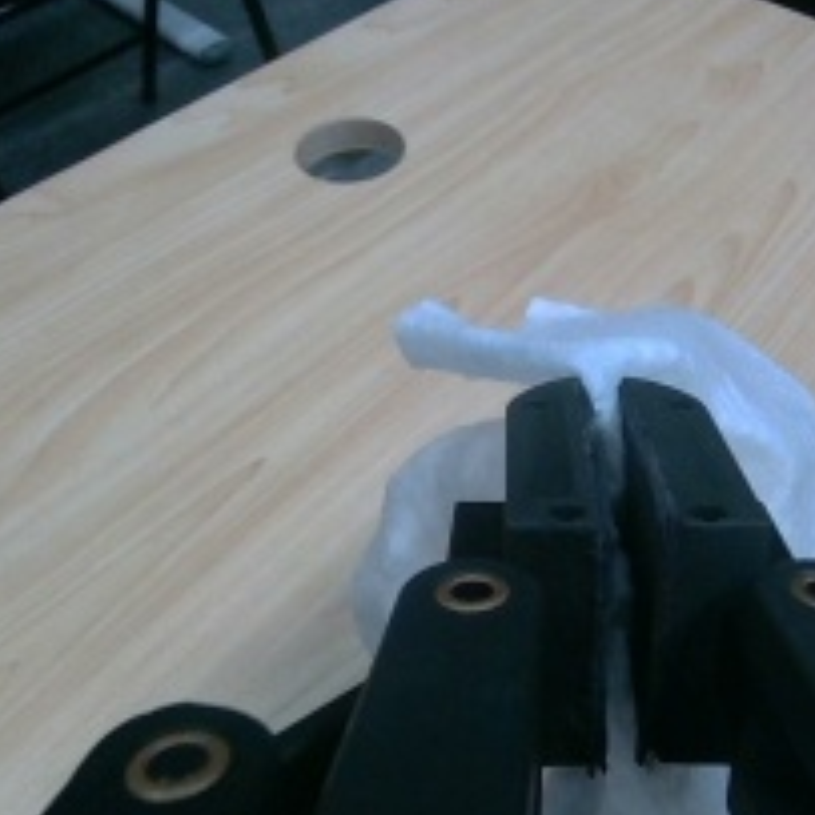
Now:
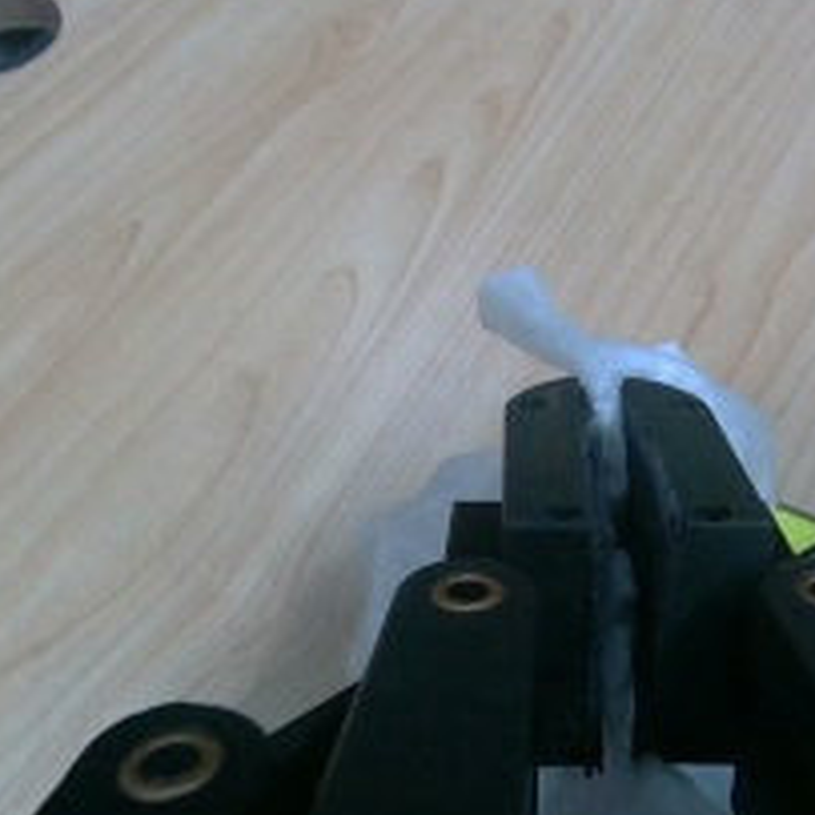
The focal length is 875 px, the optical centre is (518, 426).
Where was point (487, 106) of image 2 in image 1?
[728, 246]
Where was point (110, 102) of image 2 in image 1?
[439, 210]
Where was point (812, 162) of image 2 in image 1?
out of view
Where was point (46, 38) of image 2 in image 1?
[383, 158]
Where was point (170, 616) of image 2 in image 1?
hidden
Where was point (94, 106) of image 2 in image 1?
[427, 211]
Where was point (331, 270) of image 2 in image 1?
hidden
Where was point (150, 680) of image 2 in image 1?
hidden
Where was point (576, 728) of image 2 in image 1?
on the gripper
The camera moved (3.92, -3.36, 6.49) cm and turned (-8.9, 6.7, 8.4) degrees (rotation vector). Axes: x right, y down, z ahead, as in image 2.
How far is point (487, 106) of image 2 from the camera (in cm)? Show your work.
In image 1: (728, 246)
Lens distortion: small
Without the rotation = (728, 246) rotated by (8.9, -6.7, -8.4) degrees = (591, 81)
Parallax in x = 591 − 487 = 104 px
Pixels from centre = 591 − 518 = 73 px
Depth = (focal length × move right − pixels from centre × move ahead) ÷ parallax = (875 × 3.92 − 73 × 6.49) ÷ 104 = (3430 − 473.77) ÷ 104 = 2956.23 ÷ 104 = 28.4 cm
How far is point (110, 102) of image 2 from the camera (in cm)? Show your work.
In image 1: (439, 210)
Lens distortion: small
Without the rotation = (439, 210) rotated by (8.9, -6.7, -8.4) degrees = (284, 76)
Parallax in x = 284 − 110 = 174 px
Pixels from centre = 284 − 518 = -234 px
Depth = (focal length × move right − pixels from centre × move ahead) ÷ parallax = (875 × 3.92 − (-234) × 6.49) ÷ 174 = (3430 − (-1518.66)) ÷ 174 = 4948.66 ÷ 174 = 28.4 cm
